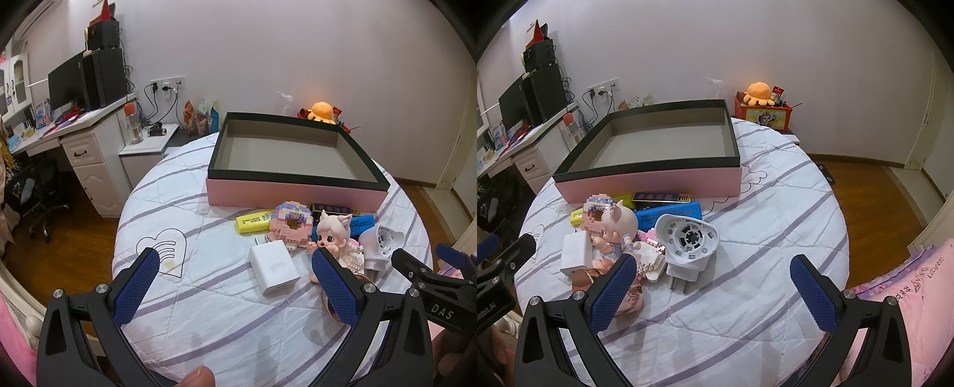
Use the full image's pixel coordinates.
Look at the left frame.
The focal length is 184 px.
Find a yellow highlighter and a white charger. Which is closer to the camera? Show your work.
Yellow highlighter: at (253, 222), depth ≈ 22.5 cm
White charger: at (274, 271), depth ≈ 16.7 cm
Compare the depths: 16.7 < 22.5
Closer: white charger
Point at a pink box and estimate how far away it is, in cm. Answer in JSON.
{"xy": [295, 193], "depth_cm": 23.6}
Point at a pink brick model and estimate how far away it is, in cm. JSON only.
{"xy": [293, 227], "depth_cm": 20.6}
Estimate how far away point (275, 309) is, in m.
0.153
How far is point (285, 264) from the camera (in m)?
0.173
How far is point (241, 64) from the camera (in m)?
0.942
